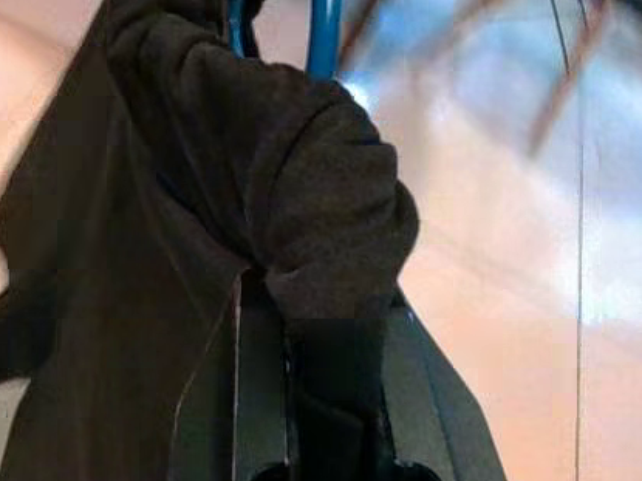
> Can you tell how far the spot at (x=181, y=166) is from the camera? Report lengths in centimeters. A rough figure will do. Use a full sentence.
From the lens, the spot at (x=181, y=166) is about 12 cm away.
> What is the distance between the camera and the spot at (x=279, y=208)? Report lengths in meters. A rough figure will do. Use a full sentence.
The depth of the spot at (x=279, y=208) is 0.08 m.
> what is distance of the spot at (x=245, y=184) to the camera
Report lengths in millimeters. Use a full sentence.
The spot at (x=245, y=184) is at a depth of 92 mm.
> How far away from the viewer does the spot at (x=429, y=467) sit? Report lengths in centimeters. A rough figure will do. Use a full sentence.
In this image, the depth of the spot at (x=429, y=467) is roughly 7 cm.
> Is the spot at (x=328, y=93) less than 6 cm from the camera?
No
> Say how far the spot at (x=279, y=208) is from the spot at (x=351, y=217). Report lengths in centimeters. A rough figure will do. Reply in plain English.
Straight-line distance, the spot at (x=279, y=208) to the spot at (x=351, y=217): 1 cm.
